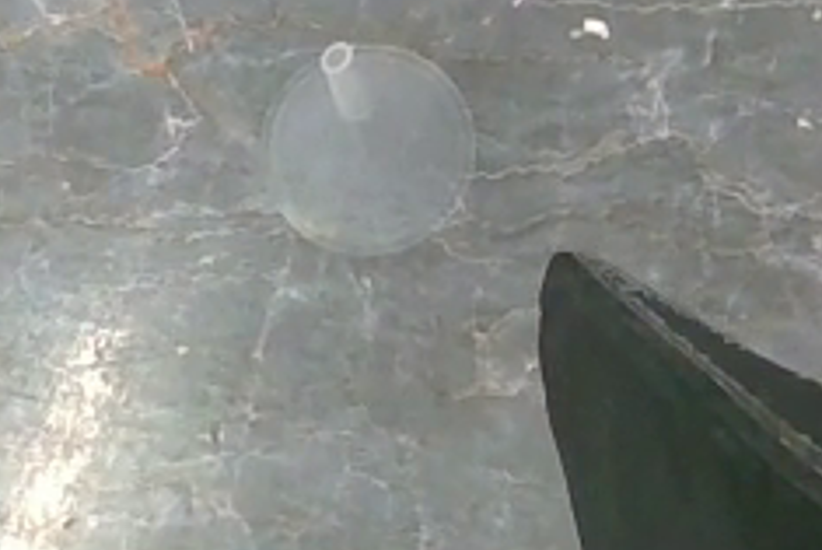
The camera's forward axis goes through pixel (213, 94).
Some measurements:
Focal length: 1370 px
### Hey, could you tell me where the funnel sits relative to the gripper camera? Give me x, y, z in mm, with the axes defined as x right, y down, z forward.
(47, 16, 411)

